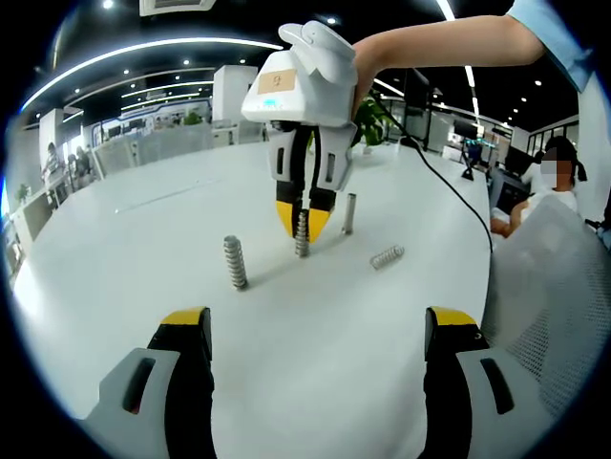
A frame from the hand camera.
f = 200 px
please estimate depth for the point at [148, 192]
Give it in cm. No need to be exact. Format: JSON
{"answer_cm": 40}
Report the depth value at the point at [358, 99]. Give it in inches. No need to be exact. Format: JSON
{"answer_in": 6}
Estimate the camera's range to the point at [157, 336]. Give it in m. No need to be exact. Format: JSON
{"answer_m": 0.06}
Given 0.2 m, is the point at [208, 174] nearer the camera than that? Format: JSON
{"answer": false}
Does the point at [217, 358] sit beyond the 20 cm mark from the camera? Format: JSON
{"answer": false}
